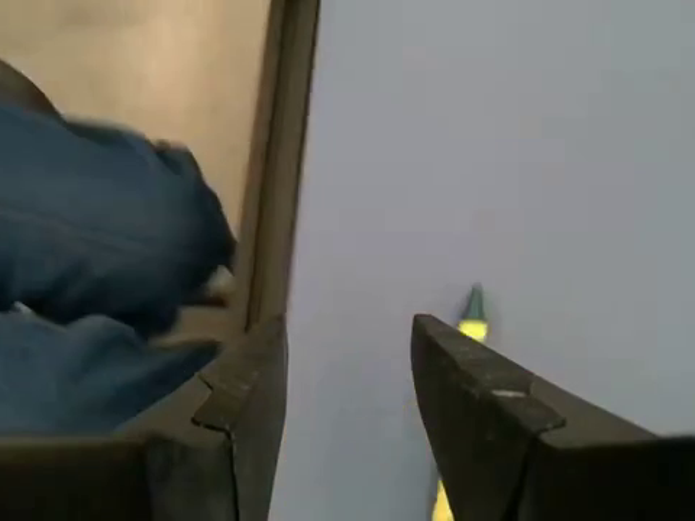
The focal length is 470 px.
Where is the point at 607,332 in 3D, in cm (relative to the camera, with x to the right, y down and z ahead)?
(8.7, 2.4, 16.6)

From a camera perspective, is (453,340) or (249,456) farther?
(453,340)

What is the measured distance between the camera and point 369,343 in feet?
0.546

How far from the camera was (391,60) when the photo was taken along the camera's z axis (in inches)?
7.57

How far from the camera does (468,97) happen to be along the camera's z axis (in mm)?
187

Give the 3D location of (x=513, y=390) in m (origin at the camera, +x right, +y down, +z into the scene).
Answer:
(0.024, 0.019, 0.071)

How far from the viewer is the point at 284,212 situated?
176 millimetres

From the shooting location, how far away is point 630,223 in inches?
6.87

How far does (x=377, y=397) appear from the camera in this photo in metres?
0.162

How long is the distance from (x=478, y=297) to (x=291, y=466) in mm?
86

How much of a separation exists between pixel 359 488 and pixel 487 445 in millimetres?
95

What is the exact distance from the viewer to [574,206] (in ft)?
0.579

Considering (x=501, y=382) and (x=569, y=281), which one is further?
(x=569, y=281)

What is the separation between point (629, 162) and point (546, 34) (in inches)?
2.39

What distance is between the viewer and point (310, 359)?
6.51 inches

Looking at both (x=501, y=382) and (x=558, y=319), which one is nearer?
(x=501, y=382)

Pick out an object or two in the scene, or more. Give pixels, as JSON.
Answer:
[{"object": "yellow crayon", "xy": [469, 322]}]
